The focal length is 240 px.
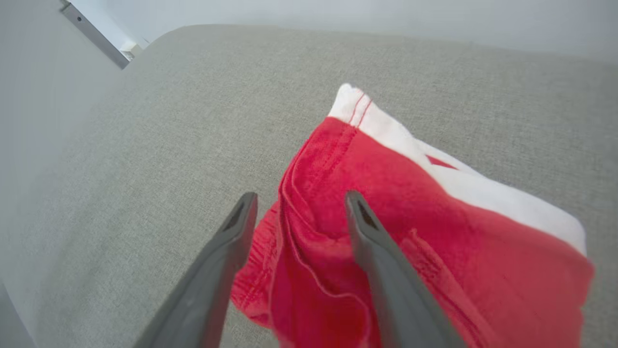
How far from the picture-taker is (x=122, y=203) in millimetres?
238

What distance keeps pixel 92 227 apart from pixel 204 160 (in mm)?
145

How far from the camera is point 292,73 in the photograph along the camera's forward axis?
0.25 metres

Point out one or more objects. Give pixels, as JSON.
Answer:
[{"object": "garment", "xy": [410, 208]}]

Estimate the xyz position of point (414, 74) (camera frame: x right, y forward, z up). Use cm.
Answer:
(9.6, 21.4, 10.8)

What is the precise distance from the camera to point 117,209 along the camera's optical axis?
237 millimetres

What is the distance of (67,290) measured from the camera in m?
0.22

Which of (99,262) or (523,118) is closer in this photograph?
(523,118)

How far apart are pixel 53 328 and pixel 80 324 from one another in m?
0.04

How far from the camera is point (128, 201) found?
9.24 inches

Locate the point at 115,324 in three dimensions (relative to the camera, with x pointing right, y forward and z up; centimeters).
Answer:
(-16.2, 19.0, -11.0)

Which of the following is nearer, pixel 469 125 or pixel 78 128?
pixel 469 125

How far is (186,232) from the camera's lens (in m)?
0.20

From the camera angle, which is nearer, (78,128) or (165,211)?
(165,211)

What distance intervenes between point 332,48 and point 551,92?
202 mm

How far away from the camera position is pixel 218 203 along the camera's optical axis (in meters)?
0.20

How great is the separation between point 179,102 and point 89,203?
0.15m

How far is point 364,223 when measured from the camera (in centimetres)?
9.0
